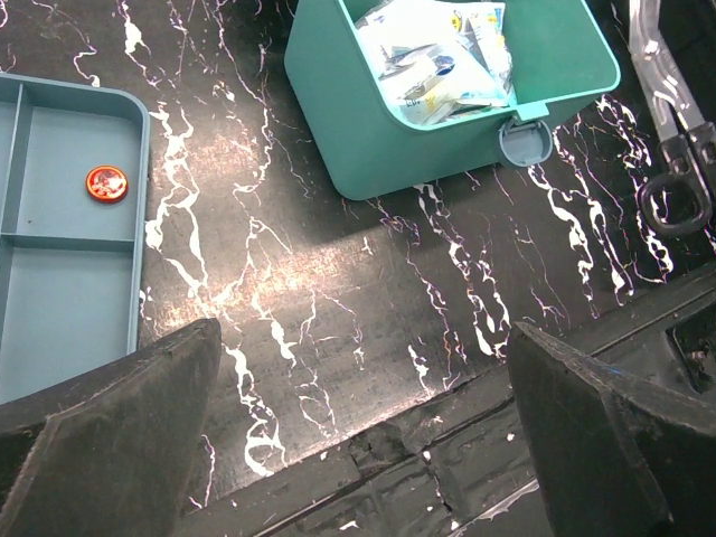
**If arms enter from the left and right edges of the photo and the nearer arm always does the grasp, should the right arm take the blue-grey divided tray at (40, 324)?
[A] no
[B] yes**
[A] no

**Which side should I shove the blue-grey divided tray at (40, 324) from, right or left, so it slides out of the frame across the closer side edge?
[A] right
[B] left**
[A] right

